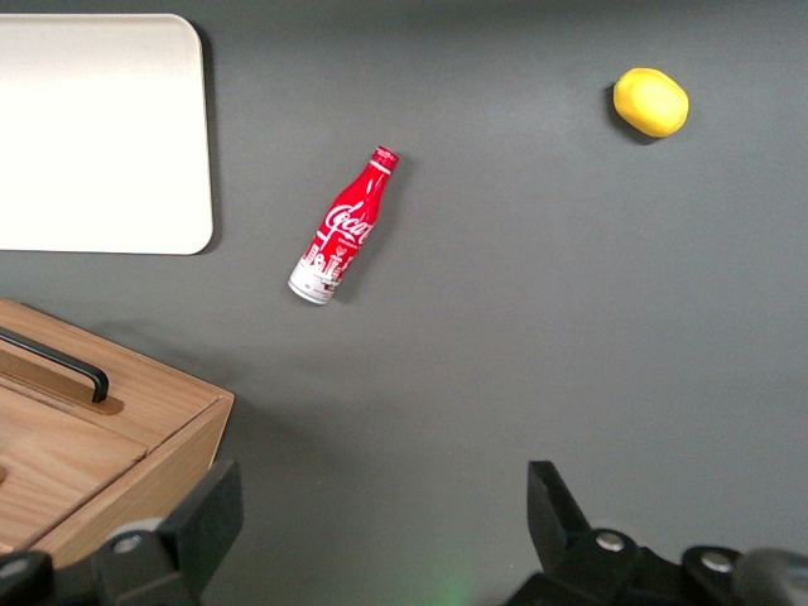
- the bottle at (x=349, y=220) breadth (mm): 49
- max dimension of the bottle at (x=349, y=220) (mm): 187
